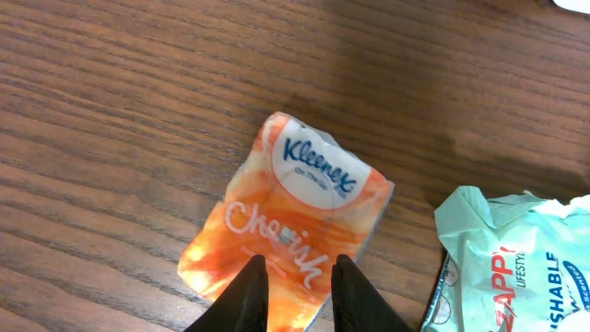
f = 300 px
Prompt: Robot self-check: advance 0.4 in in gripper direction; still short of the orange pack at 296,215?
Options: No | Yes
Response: Yes

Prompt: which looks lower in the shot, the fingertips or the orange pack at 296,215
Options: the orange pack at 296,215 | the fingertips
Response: the fingertips

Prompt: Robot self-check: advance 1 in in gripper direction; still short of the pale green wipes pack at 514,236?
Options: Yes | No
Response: No

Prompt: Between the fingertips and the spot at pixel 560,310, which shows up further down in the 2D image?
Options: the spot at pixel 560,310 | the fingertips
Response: the spot at pixel 560,310

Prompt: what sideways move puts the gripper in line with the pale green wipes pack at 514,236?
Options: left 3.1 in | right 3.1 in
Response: right 3.1 in

